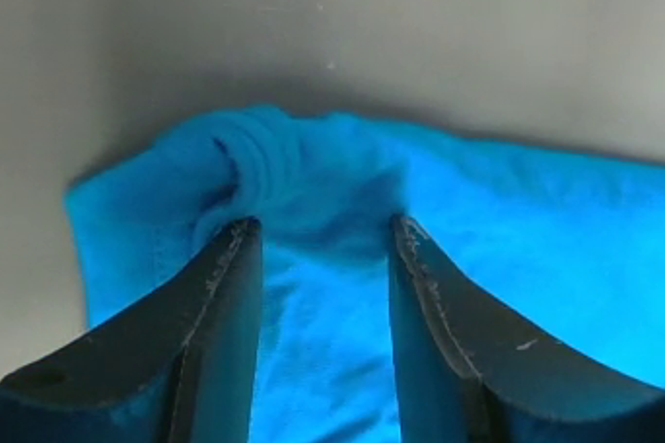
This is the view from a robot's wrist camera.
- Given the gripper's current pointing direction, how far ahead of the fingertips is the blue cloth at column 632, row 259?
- approximately 2.0 cm
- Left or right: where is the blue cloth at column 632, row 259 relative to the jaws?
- right
